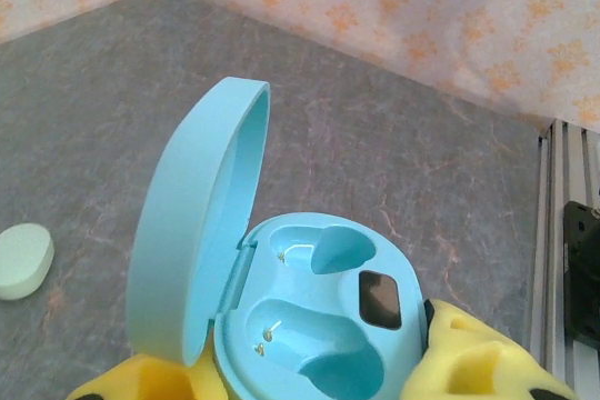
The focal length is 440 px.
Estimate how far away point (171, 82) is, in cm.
57.8
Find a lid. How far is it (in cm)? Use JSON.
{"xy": [193, 223], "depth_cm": 5.6}
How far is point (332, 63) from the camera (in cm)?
69.7
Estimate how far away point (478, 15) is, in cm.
66.4
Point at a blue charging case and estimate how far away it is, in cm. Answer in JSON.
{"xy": [309, 299], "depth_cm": 8.5}
